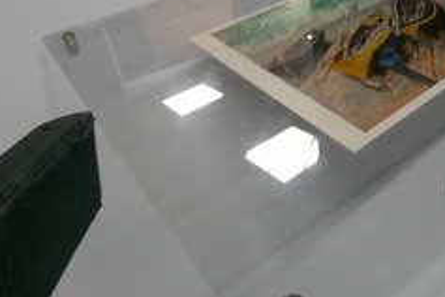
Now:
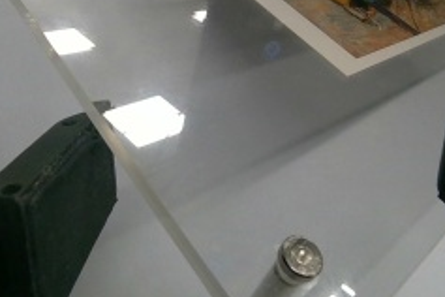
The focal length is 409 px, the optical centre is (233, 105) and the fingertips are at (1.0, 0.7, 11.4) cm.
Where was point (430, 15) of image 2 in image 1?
out of view
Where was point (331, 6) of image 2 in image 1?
[349, 85]
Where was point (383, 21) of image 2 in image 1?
[400, 82]
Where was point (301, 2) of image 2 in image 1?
[321, 91]
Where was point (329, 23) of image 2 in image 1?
[344, 104]
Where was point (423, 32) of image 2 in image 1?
[441, 80]
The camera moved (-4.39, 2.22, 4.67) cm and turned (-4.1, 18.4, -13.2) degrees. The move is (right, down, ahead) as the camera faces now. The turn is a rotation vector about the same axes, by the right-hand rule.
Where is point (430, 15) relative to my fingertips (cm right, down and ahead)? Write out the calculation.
Same point in image 1: out of view, so can't triangulate
Depth by eye ≈ 19.9 cm
Right of the camera = (x - centre x) · depth / focal length = (430 - 233) · 19.9 / 409 = 9.6 cm
Down from the camera = (y - centre y) · depth / focal length = (15 - 105) · 19.9 / 409 = -4.4 cm
Offset = (right, down, depth) - fingertips = (9.6, -4.4, 19.9) - (1.0, 0.7, 11.4) = (8.6, -5.1, 8.5) cm
Between the fingers? no
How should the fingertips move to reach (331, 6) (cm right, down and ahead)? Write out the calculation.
Same point in image 1: (349, 85)
Lens distortion: small
Corrected for the turn = (349, 85) rotated by (4.1, -18.4, 13.2) degrees = (221, 68)
Shift in x = 221 - 331 = -110 px
Pixels from centre = 221 - 233 = -12 px
Depth = (focal length · move right - pixels from centre · move ahead) / shift = (409 · (-4.39) - (-12) · 4.67) / (-110) = (-1795.51 - (-56.04)) / (-110) = -1739.47 / (-110) = 15.8 cm
Right of the camera = (x - centre x) · depth / focal length = (331 - 233) · 15.8 / 409 = 3.8 cm
Down from the camera = (y - centre y) · depth / focal length = (6 - 105) · 15.8 / 409 = -3.8 cm
Offset = (right, down, depth) - fingertips = (3.8, -3.8, 15.8) - (1.0, 0.7, 11.4) = (2.8, -4.5, 4.4) cm
Between the fingers? no
